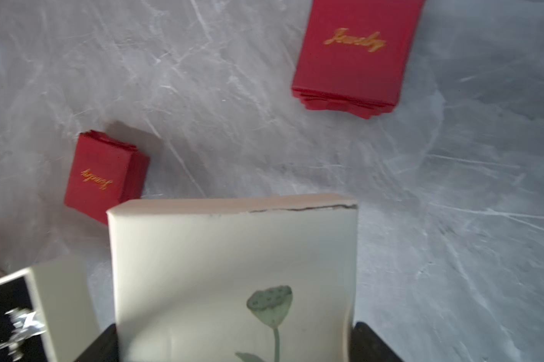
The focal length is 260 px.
Input: The red jewelry box near 109,163 — how wide is it in reality? Tell me briefly.
Output: Around 0.088 meters across.
Input: What is the depth value of the red jewelry box near 109,163? Answer in a sentence.
Output: That's 0.291 meters.
